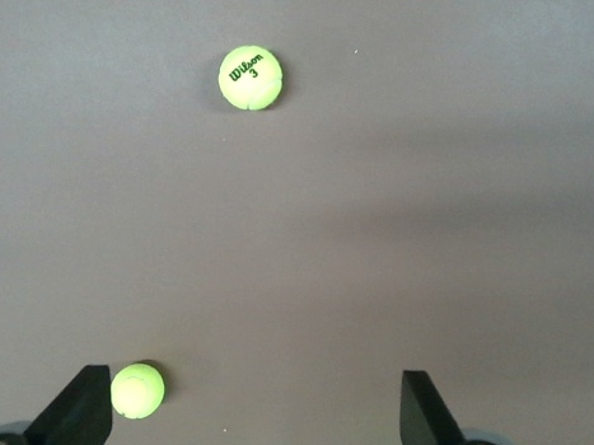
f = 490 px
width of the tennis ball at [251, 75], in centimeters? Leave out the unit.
6.6

